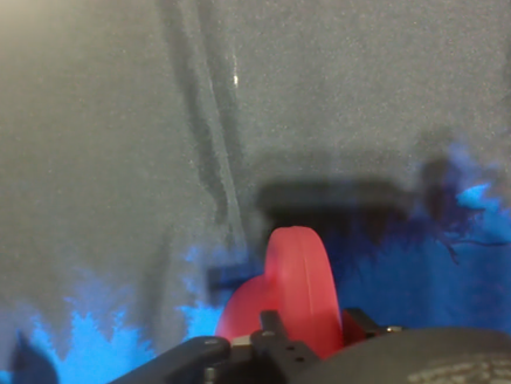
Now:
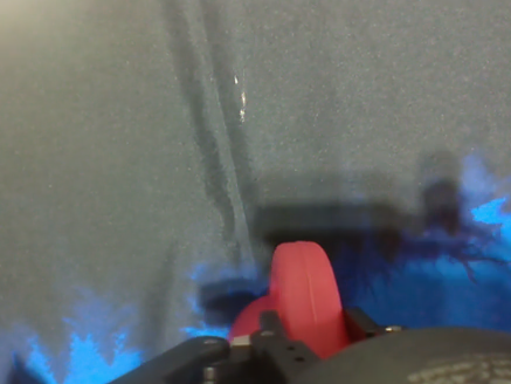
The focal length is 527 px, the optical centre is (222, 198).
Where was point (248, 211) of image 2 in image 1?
[240, 195]
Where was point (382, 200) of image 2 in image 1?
[370, 186]
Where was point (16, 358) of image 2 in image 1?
[20, 336]
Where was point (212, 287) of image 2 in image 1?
[206, 268]
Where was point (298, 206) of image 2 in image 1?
[289, 191]
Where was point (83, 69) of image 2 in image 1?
[81, 58]
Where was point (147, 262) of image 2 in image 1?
[144, 245]
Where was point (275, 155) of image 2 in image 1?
[266, 142]
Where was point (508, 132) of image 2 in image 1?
[491, 120]
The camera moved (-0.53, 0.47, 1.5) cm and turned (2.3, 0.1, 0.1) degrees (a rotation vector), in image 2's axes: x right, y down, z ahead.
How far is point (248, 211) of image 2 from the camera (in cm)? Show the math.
Same point in image 1: (240, 195)
Lens distortion: small
Without the rotation = (240, 195) rotated by (-2.3, -0.1, -0.1) degrees = (239, 216)
Shift in x = 239 − 248 = -9 px, too small to triangulate
Estimated depth ≈ 37.3 cm
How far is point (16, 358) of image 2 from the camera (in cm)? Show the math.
Same point in image 1: (20, 336)
Lens distortion: small
Without the rotation = (20, 336) rotated by (-2.3, -0.1, -0.1) degrees = (17, 359)
Shift in x = 17 − 16 = 1 px, too small to triangulate
Estimated depth ≈ 38.9 cm
